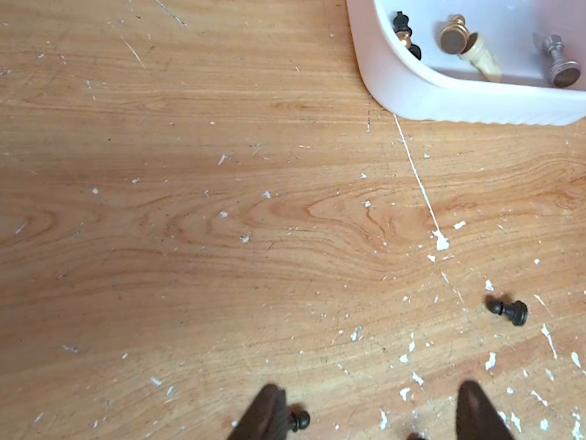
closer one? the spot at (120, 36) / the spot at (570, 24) The spot at (120, 36) is closest.
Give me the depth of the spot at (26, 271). I'd say 21.6 cm.
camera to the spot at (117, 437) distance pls That's 20.6 cm.
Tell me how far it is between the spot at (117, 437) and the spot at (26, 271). Just about 8.1 cm.
